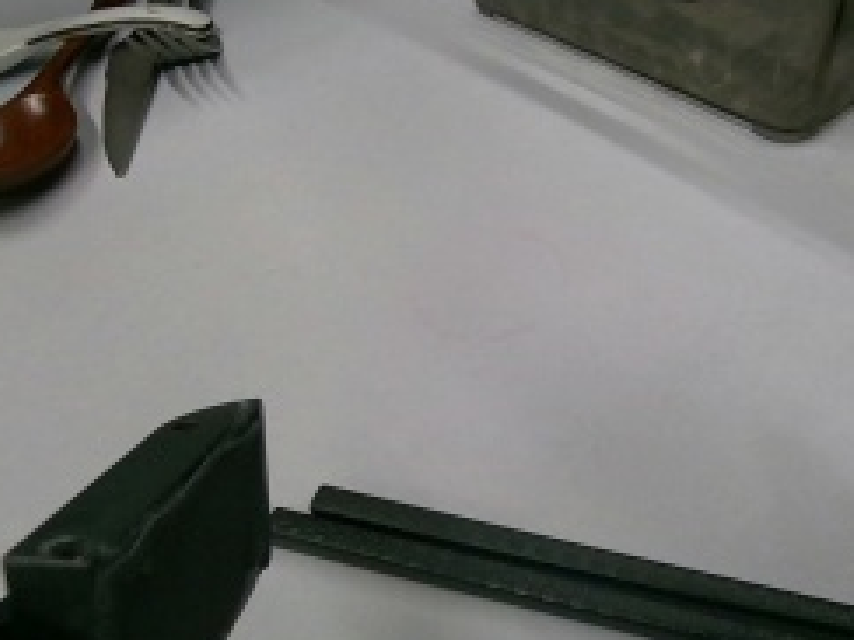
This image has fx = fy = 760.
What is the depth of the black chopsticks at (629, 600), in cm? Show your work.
Physical size ≈ 1.3 cm
Edges: (623, 628), (640, 557)
Size in pixels = sqrt((640 - 623)^2 + (628 - 557)^2) = 73 px
Depth = focal length * physical size / size in pixels = 760 * 1.3 / 73 = 13.5 cm
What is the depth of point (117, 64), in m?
0.291
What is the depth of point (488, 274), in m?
0.192
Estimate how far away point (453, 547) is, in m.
0.140
